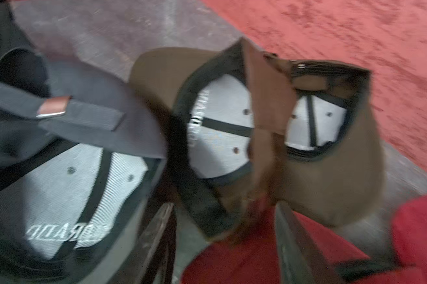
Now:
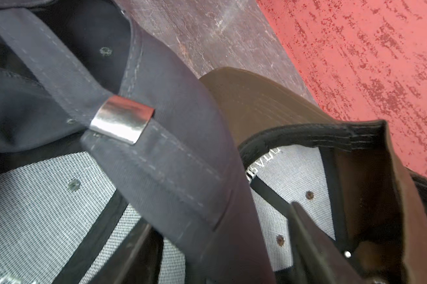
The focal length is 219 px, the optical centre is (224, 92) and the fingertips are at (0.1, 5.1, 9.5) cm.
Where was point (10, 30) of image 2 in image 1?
out of view
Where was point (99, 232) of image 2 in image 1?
[98, 188]
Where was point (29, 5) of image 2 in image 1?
out of view
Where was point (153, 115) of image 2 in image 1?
[71, 98]
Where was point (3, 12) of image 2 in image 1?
out of view
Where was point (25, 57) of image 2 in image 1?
out of view
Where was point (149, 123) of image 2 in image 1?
[70, 102]
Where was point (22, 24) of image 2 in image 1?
out of view
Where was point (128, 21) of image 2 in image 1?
[41, 56]
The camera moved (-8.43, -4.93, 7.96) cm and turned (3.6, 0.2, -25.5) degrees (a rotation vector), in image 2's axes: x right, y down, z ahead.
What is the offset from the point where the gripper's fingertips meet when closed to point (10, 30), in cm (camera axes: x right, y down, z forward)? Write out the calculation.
Match in image 1: out of view, so can't triangulate
Depth by eye ≈ 8.4 cm
Right of the camera ≈ -8.3 cm
Down from the camera ≈ -2.2 cm
From the fingertips = (right, down, depth) − fingertips = (-8.3, -2.2, 8.4) − (0.1, 5.1, 9.5) = (-8.4, -7.3, -1.1) cm
Would the fingertips close on that exact spot? no
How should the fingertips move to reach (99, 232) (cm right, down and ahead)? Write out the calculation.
Match in image 1: (98, 188)
Lens distortion: small
Without the rotation = (98, 188) rotated by (-3.6, -0.2, 25.5) degrees = (62, 138)
Parallax in y = 138 − 232 = -94 px
Pixels from centre = 138 − 92 = 46 px
Depth = (focal length × move down − pixels from centre × move ahead) ÷ parallax = (219 × (-4.93) − 46 × 7.96) ÷ (-94) = (-1079.67 − 366.16) ÷ (-94) = -1445.83 ÷ (-94) = 15.4 cm
Right of the camera ≈ -8.8 cm
Down from the camera ≈ 9.2 cm
From the fingertips = (right, down, depth) − fingertips = (-8.8, 9.2, 15.4) − (0.1, 5.1, 9.5) = (-8.9, 4.1, 5.9) cm
Would the fingertips close on that exact spot? no
